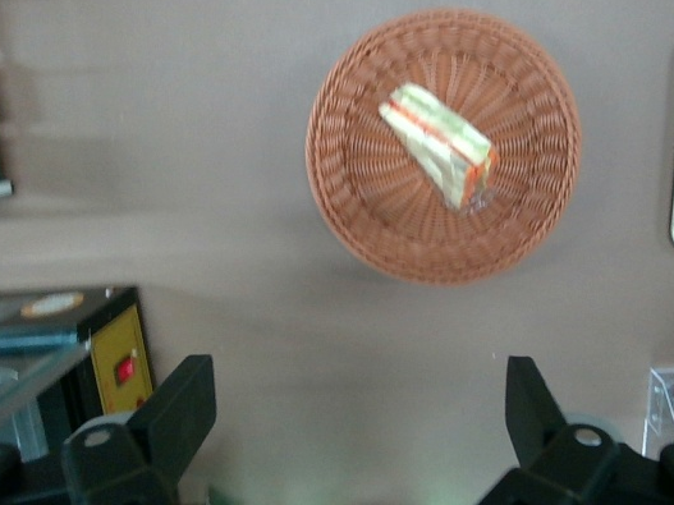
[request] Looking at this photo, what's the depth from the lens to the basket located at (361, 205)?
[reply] 22.7in
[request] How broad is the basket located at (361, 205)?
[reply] 11.4in
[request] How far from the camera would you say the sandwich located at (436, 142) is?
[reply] 18.9in
